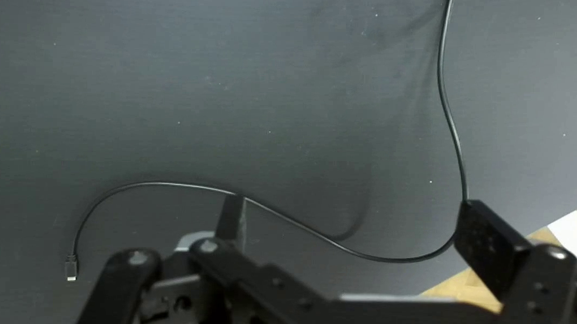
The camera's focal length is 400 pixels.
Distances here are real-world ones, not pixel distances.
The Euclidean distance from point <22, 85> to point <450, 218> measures 46.4 cm.
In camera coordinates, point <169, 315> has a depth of 11.2 cm.
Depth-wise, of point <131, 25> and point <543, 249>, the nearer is point <543, 249>.
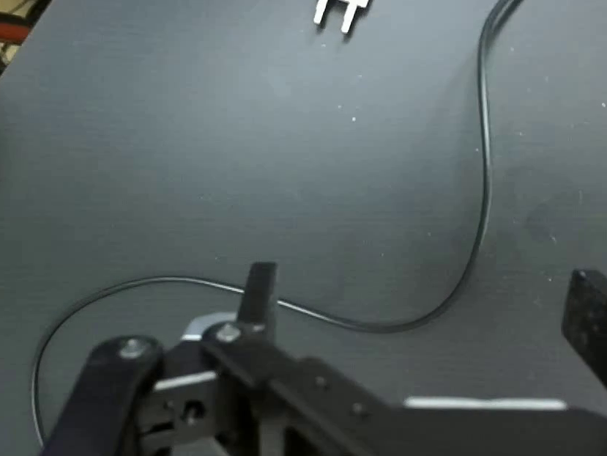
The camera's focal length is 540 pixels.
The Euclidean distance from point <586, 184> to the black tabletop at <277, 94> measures 21.7 cm.
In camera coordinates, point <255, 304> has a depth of 13.0 cm.
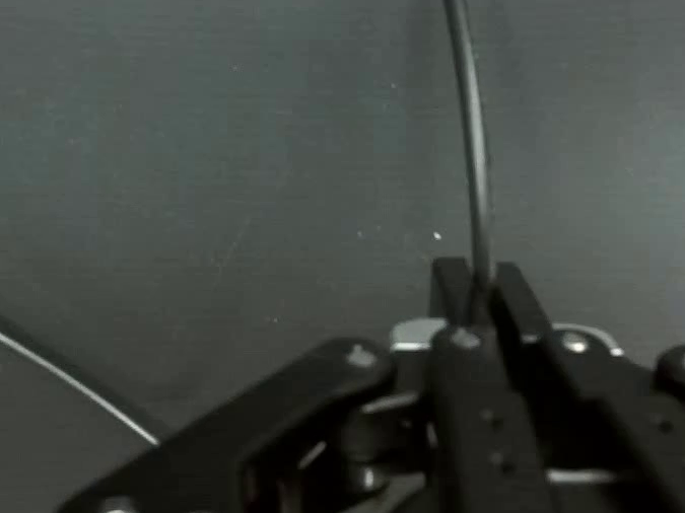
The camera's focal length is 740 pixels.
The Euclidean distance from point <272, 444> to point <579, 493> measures 4.0 cm.
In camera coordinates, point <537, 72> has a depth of 22.8 cm.
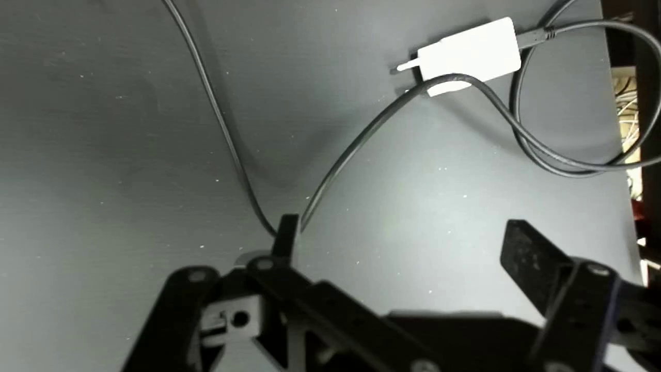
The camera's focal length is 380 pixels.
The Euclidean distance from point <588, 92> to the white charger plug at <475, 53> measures 10.9 cm.
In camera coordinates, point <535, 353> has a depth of 7.3 cm.
